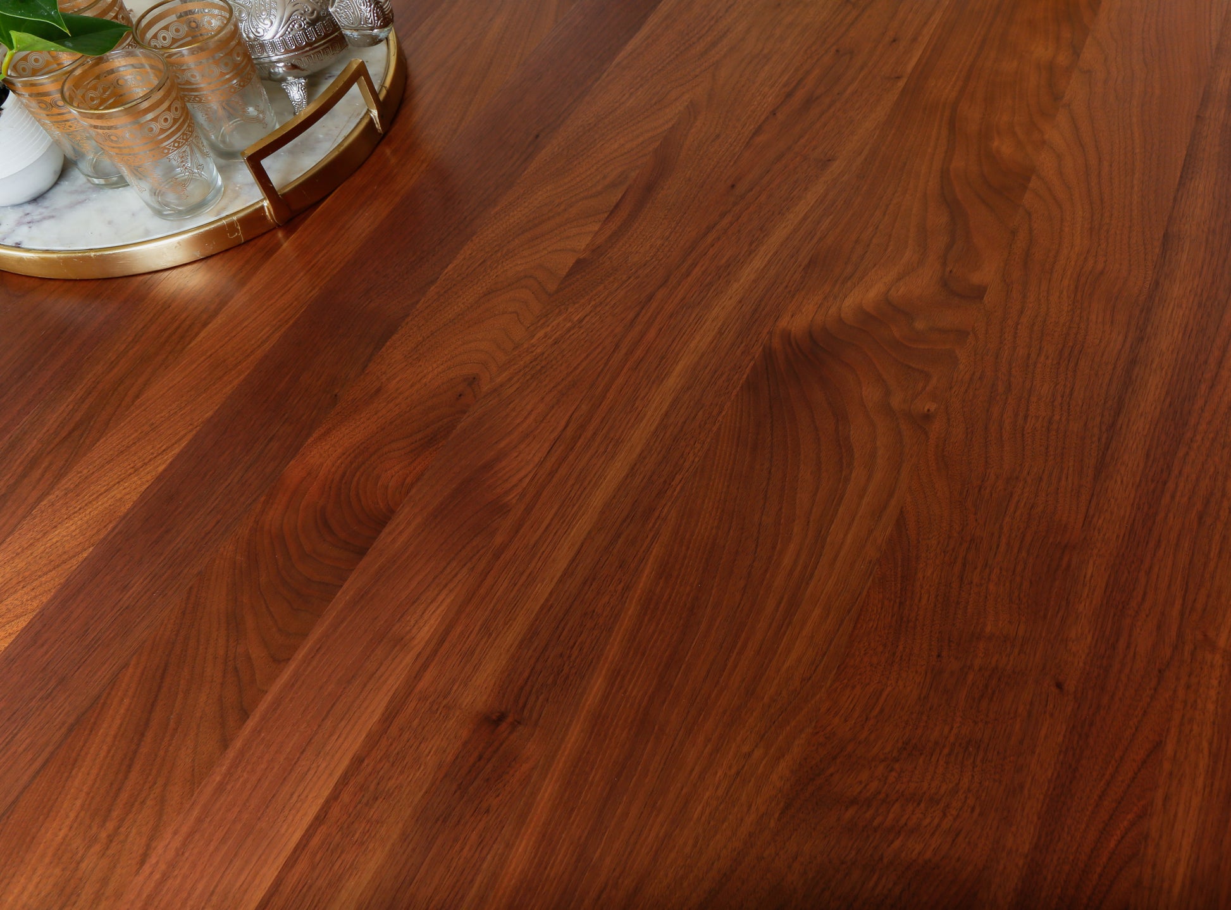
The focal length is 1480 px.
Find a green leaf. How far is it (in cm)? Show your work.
Location: (74, 38)
Edge pixels: (12, 38), (131, 30)
Apparent span = √((131 - 12)² + (38 - 30)²) = 119 px
Actual span ≈ 5.7 cm
Distance = focal length · actual span / apparent span = 1480 · 5.7 / 119 = 70.9 cm
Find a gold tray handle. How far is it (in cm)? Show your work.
Location: (303, 127)
Edge pixels: (257, 186), (367, 68)
Apparent span = √((367 - 257)² + (186 - 68)²) = 161 px
Actual span ≈ 8.6 cm
Distance = focal length · actual span / apparent span = 1480 · 8.6 / 161 = 79.1 cm
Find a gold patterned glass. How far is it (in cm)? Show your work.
Location: (145, 130)
Edge pixels: (93, 57), (204, 209)
Apparent span = √((204 - 93)² + (209 - 57)²) = 188 px
Actual span ≈ 9.5 cm
Distance = focal length · actual span / apparent span = 1480 · 9.5 / 188 = 74.8 cm
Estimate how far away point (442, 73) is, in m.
0.883
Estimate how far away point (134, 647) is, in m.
0.651
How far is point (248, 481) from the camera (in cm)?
69.8
